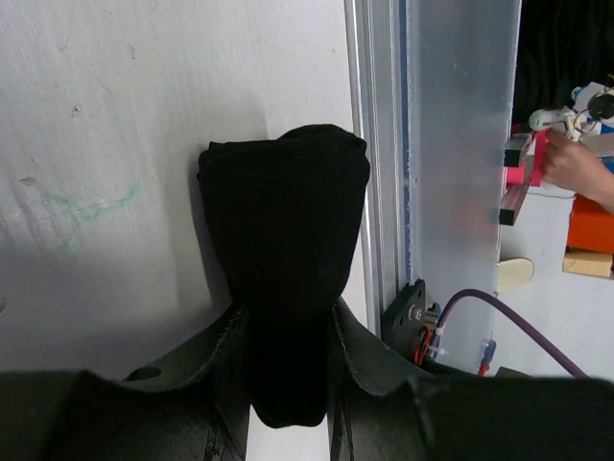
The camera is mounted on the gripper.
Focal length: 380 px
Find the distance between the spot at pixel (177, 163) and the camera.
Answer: 4.6 inches
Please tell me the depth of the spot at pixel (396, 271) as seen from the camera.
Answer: 11.4 inches
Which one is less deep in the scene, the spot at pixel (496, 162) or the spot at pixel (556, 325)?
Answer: The spot at pixel (496, 162)
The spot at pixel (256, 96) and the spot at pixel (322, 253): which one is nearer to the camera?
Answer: The spot at pixel (322, 253)
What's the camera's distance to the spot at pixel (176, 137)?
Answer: 4.6 inches
